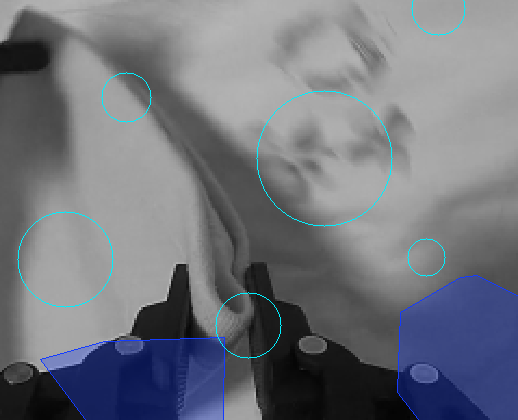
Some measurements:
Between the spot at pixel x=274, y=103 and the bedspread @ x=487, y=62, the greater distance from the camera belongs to the spot at pixel x=274, y=103.
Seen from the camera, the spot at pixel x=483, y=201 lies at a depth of 0.161 m.
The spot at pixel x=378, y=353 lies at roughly 0.173 m from the camera.
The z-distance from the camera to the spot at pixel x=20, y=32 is 0.180 m.
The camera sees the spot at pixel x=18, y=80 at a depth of 0.187 m.
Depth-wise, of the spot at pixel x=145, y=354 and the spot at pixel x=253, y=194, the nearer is the spot at pixel x=145, y=354.
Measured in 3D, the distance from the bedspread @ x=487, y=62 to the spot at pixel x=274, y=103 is 0.128 m.
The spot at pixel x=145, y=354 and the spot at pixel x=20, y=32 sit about 0.218 m from each other.
